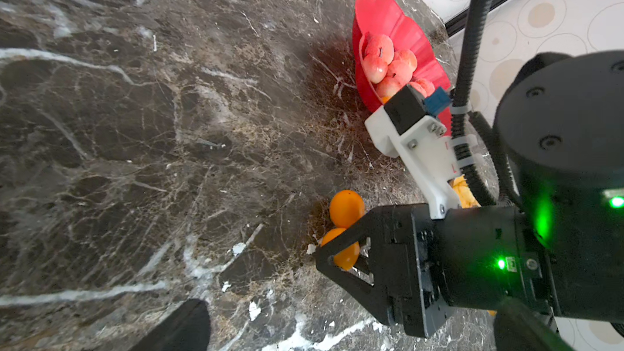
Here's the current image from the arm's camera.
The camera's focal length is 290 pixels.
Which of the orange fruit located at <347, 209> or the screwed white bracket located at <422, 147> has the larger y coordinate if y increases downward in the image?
the orange fruit
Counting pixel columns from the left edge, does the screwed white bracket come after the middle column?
yes
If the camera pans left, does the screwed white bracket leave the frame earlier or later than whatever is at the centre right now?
earlier
